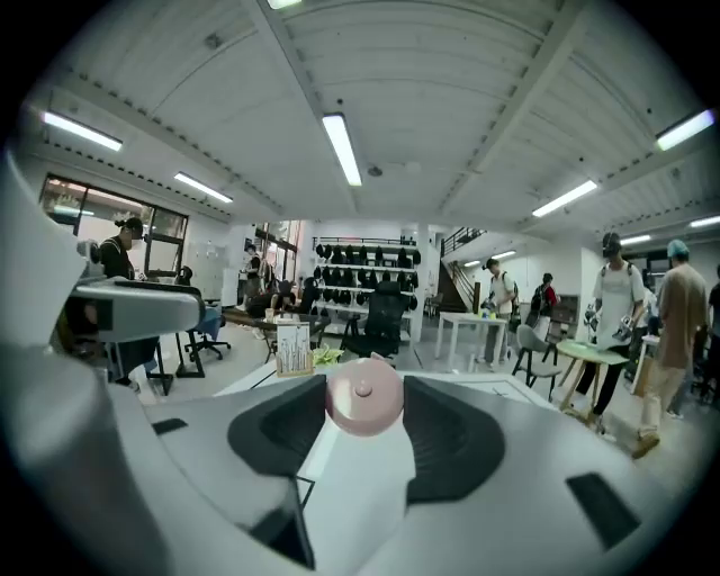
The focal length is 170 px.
**Give me the range from the camera to the spot at (320, 208). (in feet)**
12.2 ft.

**Give me the range from the camera to the spot at (415, 317). (in feet)**
10.8 ft.

**Give me the range from the camera to the spot at (390, 216). (in feet)**
11.8 ft.

**Give me the range from the camera to the spot at (252, 200). (in feet)**
10.4 ft.

**Give me the range from the camera to the spot at (326, 434). (in feet)**
0.8 ft.

**Give me the range from the camera to the spot at (425, 232). (in feet)**
11.4 ft.

**Need depth of the spot at (415, 197) from the camera. (in feet)**
9.8 ft.

